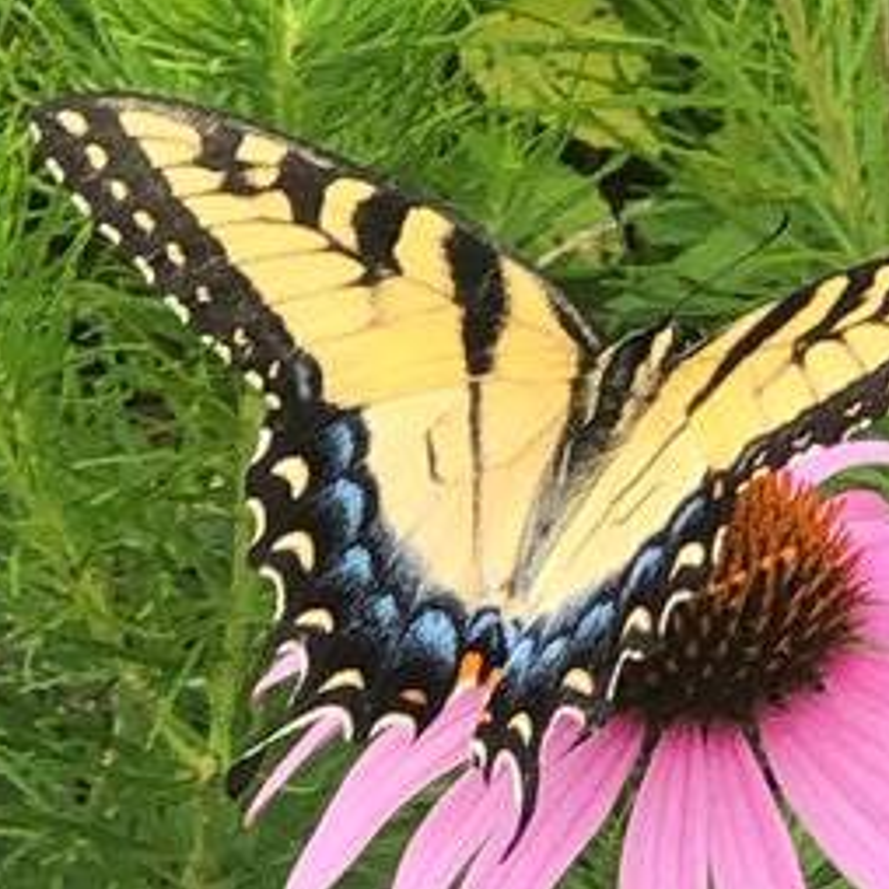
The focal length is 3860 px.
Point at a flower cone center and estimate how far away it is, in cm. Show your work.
Position in the image: (754, 614)
Opposite edges: (663, 726), (838, 502)
Size in the image = sqrt((838 - 663)^2 + (726 - 502)^2) = 284 px
Real size ≈ 2.4 cm
Depth = focal length * real size / size in the image = 3860 * 2.4 / 284 = 32.6 cm
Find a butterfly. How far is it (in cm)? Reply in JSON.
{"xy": [498, 411], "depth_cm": 36.9}
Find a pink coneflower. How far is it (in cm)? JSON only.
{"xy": [761, 740], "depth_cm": 33.0}
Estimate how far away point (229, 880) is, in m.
0.452
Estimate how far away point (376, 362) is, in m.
0.373
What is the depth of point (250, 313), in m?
0.367
